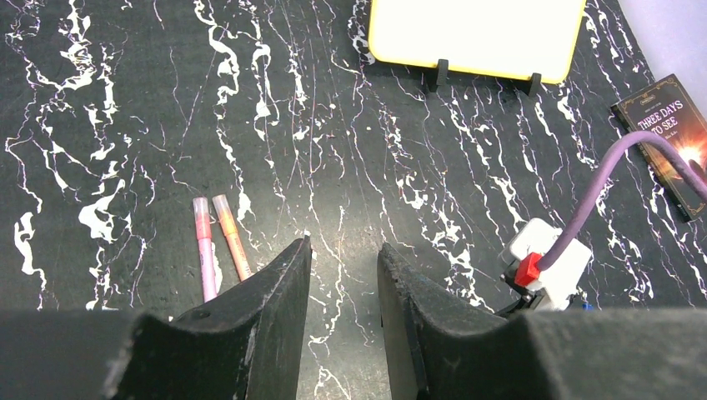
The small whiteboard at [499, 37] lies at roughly 454 mm from the camera.
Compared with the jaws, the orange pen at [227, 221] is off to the left.
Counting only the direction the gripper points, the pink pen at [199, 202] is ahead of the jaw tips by 132 mm.
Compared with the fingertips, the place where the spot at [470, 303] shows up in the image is lower.
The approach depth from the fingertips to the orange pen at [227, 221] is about 120 mm.
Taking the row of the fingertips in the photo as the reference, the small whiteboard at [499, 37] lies above it.
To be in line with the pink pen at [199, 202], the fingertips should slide 135 mm to the left.
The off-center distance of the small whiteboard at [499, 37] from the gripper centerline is 193 mm to the right.
